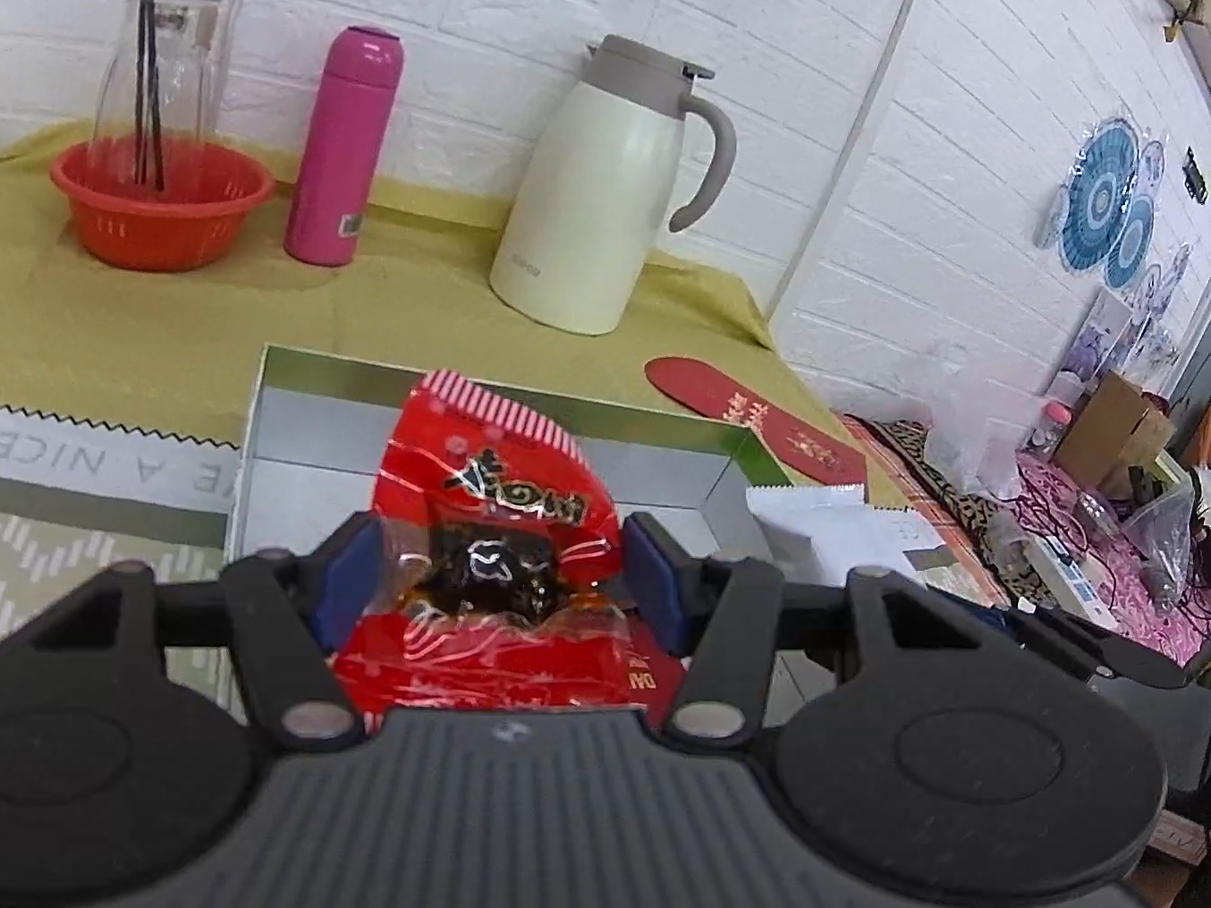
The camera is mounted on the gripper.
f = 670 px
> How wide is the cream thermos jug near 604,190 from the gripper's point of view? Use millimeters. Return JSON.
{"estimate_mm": 149}
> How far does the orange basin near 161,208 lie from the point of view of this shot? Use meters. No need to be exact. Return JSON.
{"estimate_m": 0.39}
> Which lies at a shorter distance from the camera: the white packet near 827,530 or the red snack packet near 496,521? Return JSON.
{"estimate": "red snack packet"}
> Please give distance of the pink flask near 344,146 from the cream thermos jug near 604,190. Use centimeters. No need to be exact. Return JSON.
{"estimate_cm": 22}
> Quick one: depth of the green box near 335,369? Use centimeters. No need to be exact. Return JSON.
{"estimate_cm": 30}
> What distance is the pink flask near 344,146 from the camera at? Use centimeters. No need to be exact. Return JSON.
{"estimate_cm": 50}
